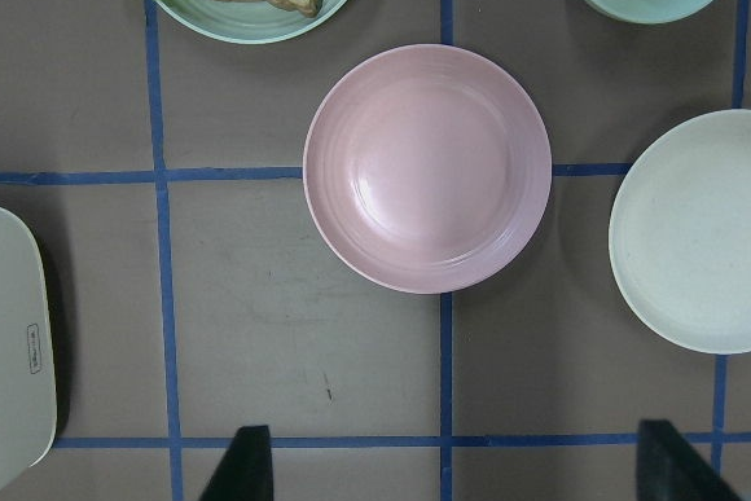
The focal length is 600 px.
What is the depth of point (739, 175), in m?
0.499
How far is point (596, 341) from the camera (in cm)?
52.4
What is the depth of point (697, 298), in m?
0.511
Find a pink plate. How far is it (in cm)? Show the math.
Pixel: (427, 166)
Edge pixels: (426, 44), (426, 294)
Size in the image = 294 − 44 = 250 px
Physical size ≈ 20.8 cm
Depth = focal length × physical size / size in the image = 600 × 20.8 / 250 = 49.9 cm
